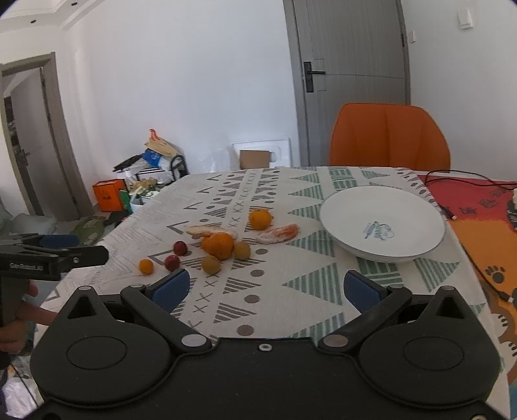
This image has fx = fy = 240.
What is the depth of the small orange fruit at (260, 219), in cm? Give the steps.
Physical size ≈ 3.9 cm
Edge pixels: (249, 222), (272, 216)
Size in the image = √((272 - 249)² + (222 - 216)²) = 24 px
Depth = focal length × physical size / size in the image = 240 × 3.9 / 24 = 39.0 cm
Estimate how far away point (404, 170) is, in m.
0.56
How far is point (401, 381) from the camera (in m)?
0.04
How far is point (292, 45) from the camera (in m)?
1.40
